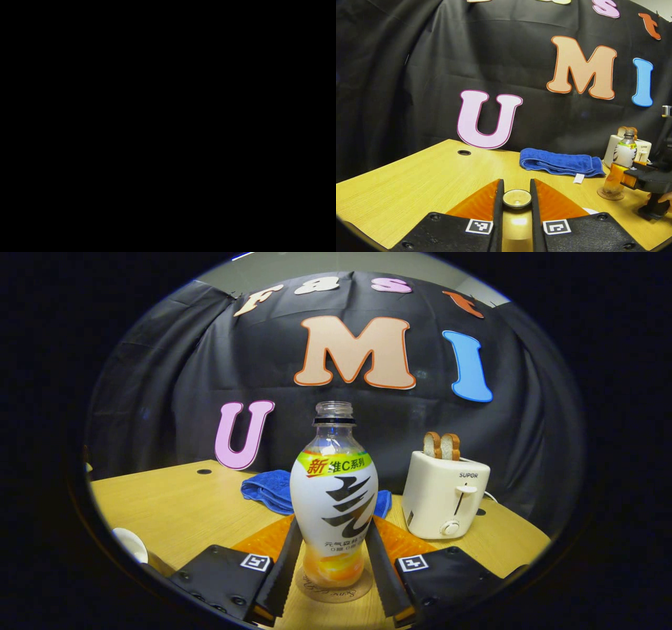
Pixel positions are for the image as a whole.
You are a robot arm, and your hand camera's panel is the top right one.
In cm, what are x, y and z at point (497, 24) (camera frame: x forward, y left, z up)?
(58.3, 4.8, 53.4)

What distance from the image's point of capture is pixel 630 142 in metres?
0.29

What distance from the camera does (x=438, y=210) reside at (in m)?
0.23

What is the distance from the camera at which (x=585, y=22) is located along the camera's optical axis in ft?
1.65

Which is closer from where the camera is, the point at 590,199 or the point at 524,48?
the point at 590,199

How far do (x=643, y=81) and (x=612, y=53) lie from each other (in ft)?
0.74

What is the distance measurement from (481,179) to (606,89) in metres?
0.61

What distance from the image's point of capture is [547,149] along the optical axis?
656 millimetres

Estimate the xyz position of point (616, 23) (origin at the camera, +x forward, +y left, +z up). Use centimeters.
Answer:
(46.4, -57.4, 59.2)

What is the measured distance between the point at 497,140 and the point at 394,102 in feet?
1.63

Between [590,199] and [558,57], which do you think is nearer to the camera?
[590,199]

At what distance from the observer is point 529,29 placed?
1.866 ft

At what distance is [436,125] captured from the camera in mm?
681

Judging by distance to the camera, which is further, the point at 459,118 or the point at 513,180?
the point at 459,118

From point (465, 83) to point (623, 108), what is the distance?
2.377 feet

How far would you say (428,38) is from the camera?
1.936 feet

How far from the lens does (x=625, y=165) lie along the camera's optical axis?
27.9cm
